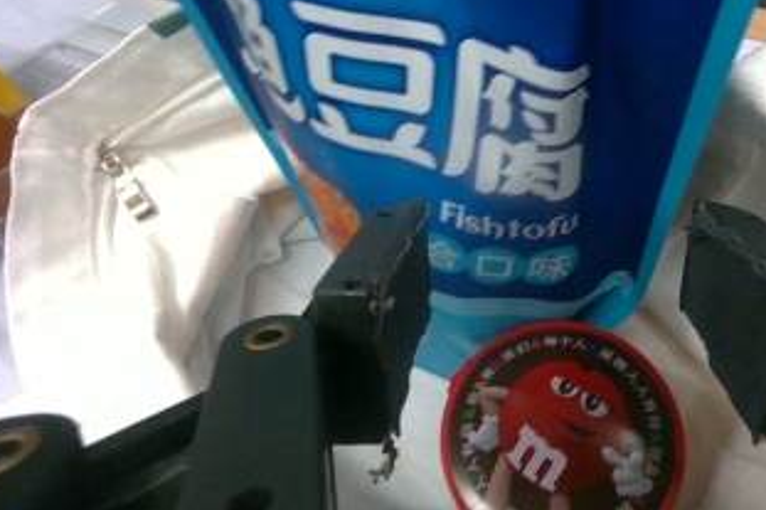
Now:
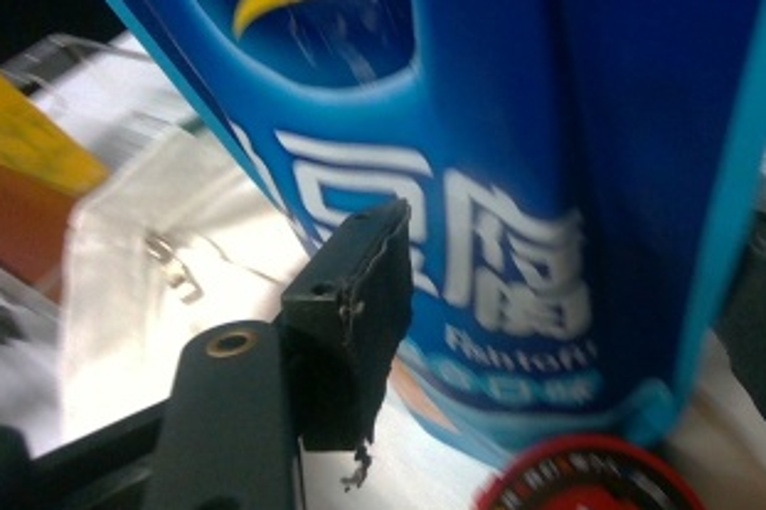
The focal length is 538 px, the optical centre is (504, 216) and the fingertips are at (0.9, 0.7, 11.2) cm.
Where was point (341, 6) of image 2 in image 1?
out of view
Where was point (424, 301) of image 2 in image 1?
[422, 177]
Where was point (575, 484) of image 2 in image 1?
[547, 356]
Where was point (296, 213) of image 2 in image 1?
[299, 91]
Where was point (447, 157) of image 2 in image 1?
[464, 25]
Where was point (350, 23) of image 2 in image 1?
out of view
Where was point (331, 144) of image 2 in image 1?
[349, 14]
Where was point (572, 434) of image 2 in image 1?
[543, 318]
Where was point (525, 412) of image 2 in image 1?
[502, 298]
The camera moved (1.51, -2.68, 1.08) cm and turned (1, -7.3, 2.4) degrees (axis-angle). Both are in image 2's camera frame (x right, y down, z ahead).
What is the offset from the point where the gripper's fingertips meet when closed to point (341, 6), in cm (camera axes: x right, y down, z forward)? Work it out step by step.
Match in image 1: out of view, so can't triangulate
Depth ≈ 7.8 cm
Right of the camera = (x - centre x) × depth / focal length = (341 - 504) × 7.8 / 538 = -2.4 cm
Down from the camera = (y - centre y) × depth / focal length = (6 - 216) × 7.8 / 538 = -3.0 cm
Offset = (right, down, depth) - fingertips = (-2.4, -3.0, 7.8) - (0.9, 0.7, 11.2) = (-3.3, -3.7, -3.4) cm
Would the fingertips close on that exact spot? no
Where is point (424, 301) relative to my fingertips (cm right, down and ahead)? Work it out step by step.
Match in image 1: (422, 177)
Lens distortion: small
Corrected for the turn = (422, 177) rotated by (-1, 7.3, -2.4) degrees = (490, 189)
Shift in y = 189 - 301 = -112 px
Pixels from centre = 189 - 216 = -27 px
Depth = (focal length × move down - pixels from centre × move ahead) / shift = (538 × (-2.68) - (-27) × 1.08) / (-112) = (-1441.84 - (-29.16)) / (-112) = -1412.68 / (-112) = 12.6 cm
Right of the camera = (x - centre x) × depth / focal length = (424 - 504) × 12.6 / 538 = -1.9 cm
Down from the camera = (y - centre y) × depth / focal length = (301 - 216) × 12.6 / 538 = 2.0 cm
Offset = (right, down, depth) - fingertips = (-1.9, 2.0, 12.6) - (0.9, 0.7, 11.2) = (-2.8, 1.3, 1.4) cm
Would the fingertips close on that exact spot? maybe
